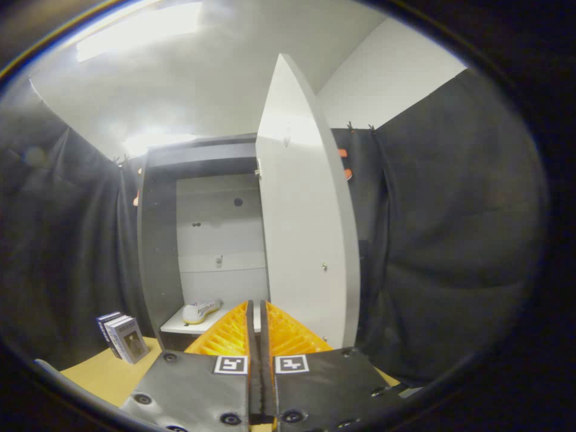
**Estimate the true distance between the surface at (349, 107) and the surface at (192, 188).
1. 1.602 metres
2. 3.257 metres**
1.

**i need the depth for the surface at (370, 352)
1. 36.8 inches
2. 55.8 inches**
1.

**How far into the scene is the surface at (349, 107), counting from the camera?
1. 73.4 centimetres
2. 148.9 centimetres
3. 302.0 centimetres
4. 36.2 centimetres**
2.

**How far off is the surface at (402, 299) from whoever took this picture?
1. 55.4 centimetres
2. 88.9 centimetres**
2.

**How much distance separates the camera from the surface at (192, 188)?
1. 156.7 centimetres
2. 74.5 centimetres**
2.

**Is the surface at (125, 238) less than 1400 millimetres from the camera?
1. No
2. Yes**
2.

